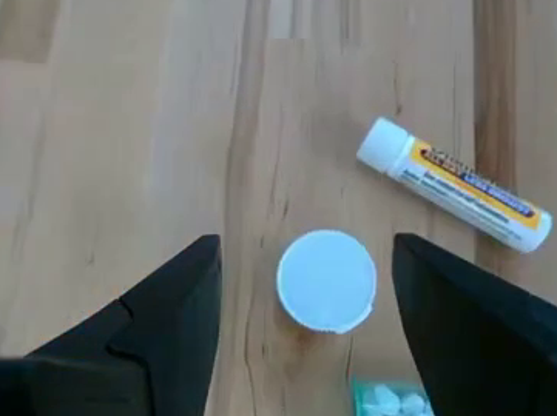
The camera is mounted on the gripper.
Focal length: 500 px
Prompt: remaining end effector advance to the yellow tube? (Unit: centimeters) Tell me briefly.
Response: Something like 7.0cm.

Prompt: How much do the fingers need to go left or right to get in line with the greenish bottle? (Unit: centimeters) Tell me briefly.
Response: 3.4cm right, roughly.

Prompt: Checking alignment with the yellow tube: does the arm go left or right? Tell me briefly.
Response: Easy: right.

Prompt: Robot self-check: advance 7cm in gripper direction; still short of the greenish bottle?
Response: No

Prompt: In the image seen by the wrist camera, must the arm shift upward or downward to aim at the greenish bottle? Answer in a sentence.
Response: The gripper should go down.

